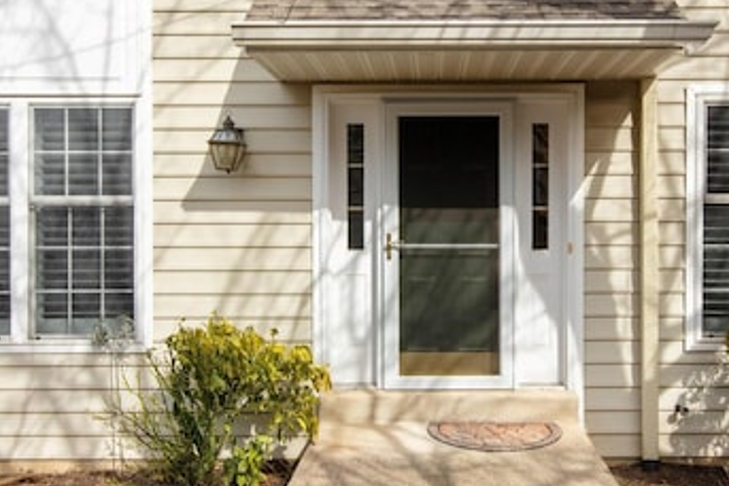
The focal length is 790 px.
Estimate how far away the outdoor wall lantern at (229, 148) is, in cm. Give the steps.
Opposite edges: (226, 115), (226, 174)
True size ≈ 37.0 cm
Apparent size = 174 - 115 = 59 px
Distance from the camera = focal length × true size / apparent size = 790 × 37.0 / 59 = 495.4 cm
